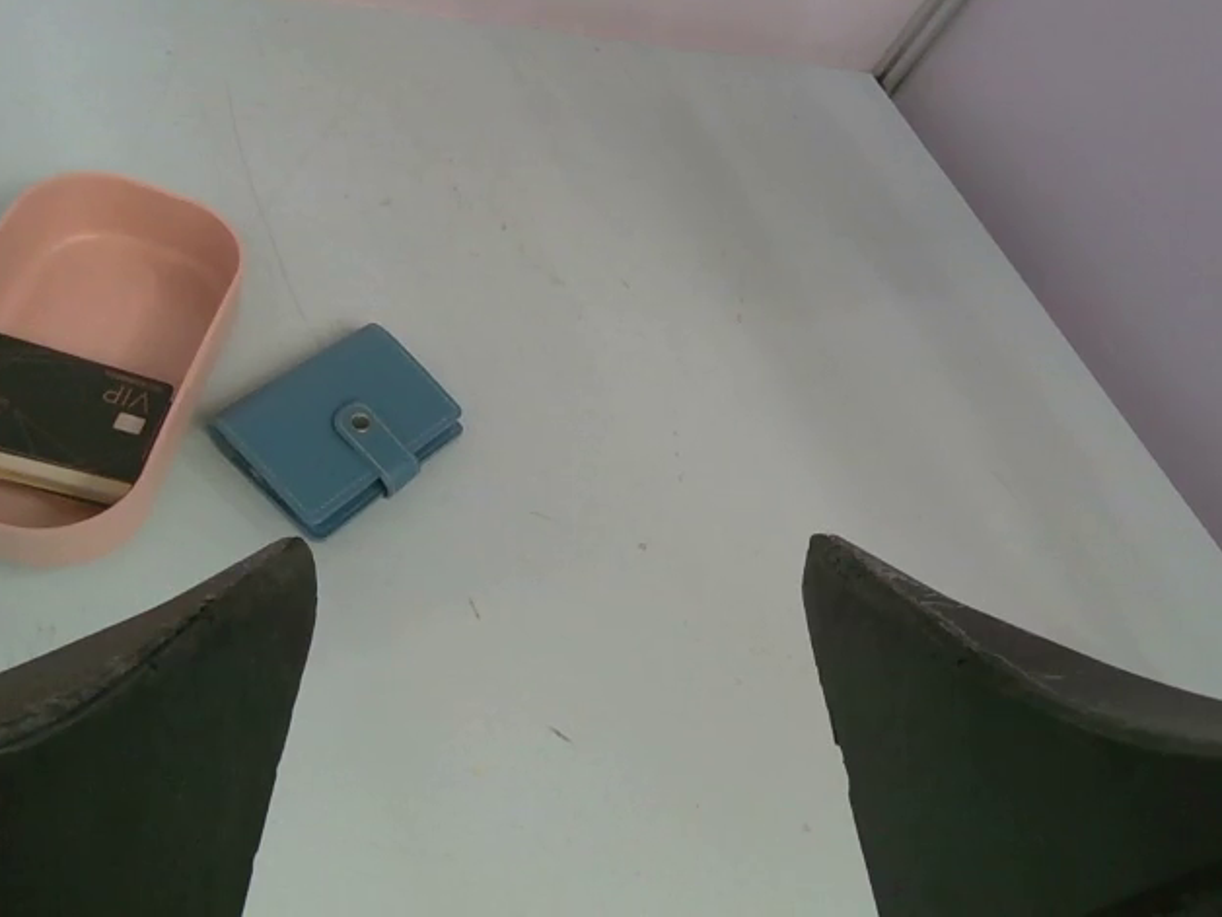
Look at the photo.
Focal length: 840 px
width of the blue card holder: 10 centimeters
line length the pink tray at (100, 275) to the blue card holder at (329, 435): 14 centimeters
